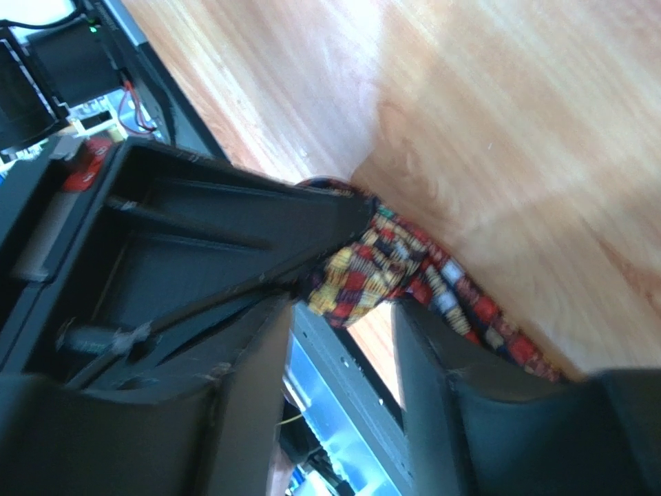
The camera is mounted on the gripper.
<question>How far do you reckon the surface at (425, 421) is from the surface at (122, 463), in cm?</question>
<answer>approx 5.1 cm</answer>
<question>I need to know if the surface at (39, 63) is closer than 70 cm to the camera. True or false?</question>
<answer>True</answer>
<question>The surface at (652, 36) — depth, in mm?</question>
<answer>It's 60 mm away.</answer>
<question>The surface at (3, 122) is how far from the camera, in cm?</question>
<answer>Looks like 34.7 cm.</answer>
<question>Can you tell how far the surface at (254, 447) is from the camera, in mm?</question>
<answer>87 mm from the camera.</answer>
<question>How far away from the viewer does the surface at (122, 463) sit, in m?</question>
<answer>The surface at (122, 463) sits about 0.044 m away.</answer>
